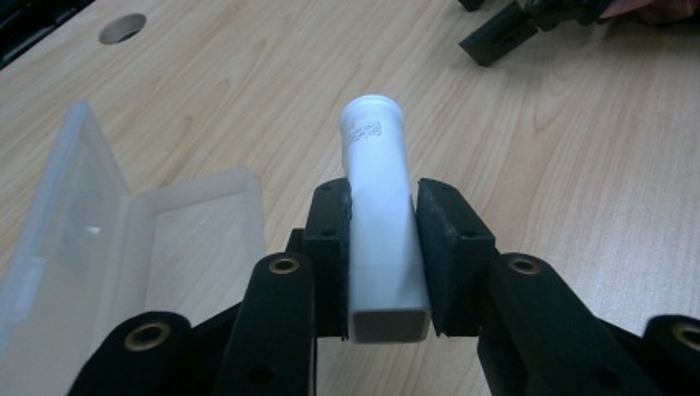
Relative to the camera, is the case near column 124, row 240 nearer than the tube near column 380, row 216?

No

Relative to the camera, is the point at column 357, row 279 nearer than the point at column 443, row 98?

Yes

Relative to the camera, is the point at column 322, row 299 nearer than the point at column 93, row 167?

Yes

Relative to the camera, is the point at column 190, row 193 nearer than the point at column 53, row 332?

No

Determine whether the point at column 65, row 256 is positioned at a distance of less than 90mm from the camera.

No

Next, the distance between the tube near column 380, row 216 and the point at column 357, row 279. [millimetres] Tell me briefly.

Around 20mm, point to point.

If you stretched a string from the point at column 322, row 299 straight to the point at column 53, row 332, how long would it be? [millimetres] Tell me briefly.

That's roughly 105mm.

